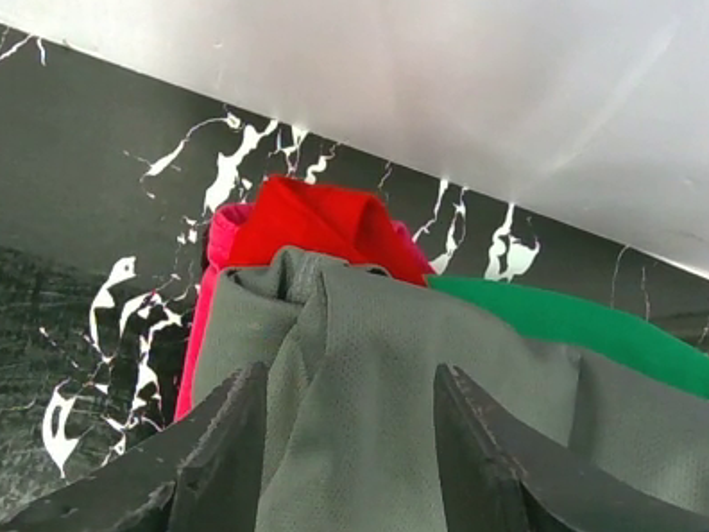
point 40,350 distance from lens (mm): 247
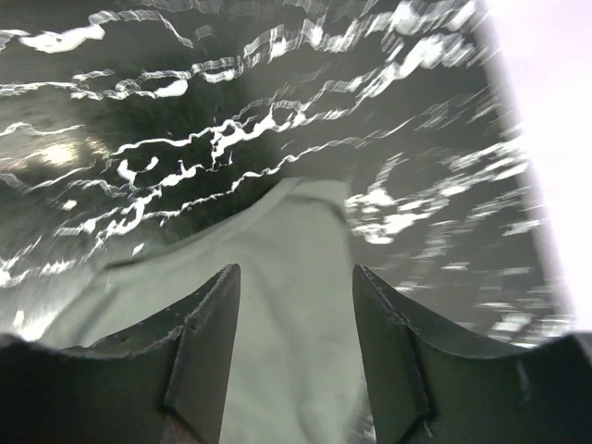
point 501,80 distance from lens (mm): 401
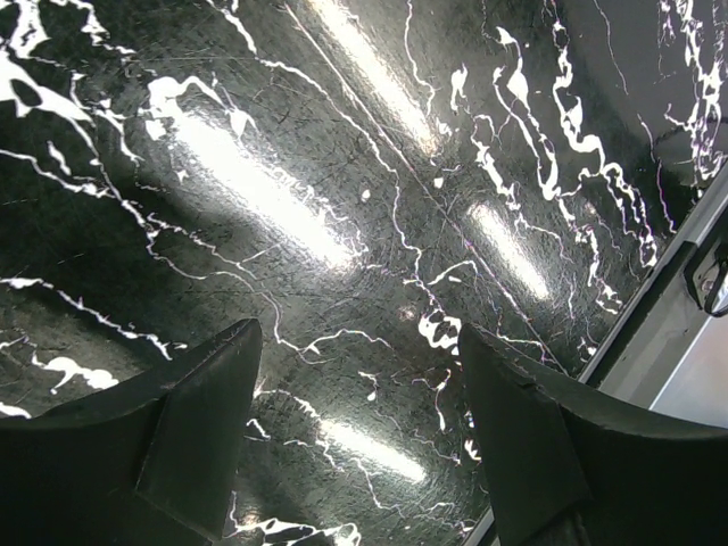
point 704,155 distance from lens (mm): 411
